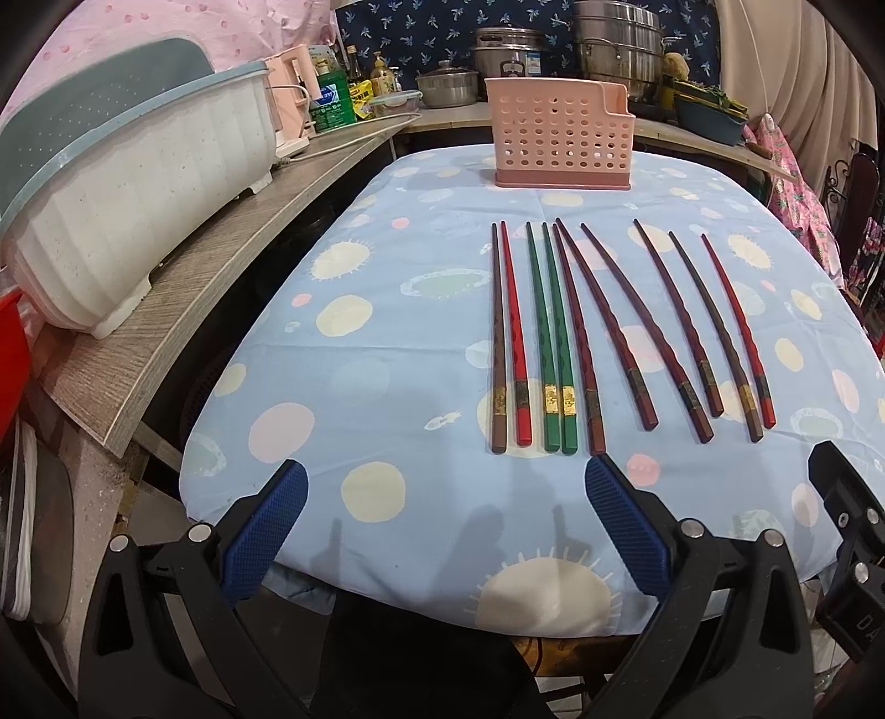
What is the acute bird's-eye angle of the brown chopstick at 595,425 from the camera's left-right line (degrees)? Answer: 83°
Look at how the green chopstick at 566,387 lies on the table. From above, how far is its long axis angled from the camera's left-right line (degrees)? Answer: 81°
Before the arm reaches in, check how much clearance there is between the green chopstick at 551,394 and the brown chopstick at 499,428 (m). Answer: 0.022 meters
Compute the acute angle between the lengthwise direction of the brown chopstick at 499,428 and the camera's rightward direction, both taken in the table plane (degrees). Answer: 84°
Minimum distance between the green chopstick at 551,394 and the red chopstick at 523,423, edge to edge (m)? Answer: 0.008 meters
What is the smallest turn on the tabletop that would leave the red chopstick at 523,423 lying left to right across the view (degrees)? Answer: 85°
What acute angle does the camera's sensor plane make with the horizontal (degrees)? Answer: 41°
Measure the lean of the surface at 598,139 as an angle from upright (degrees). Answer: 1°
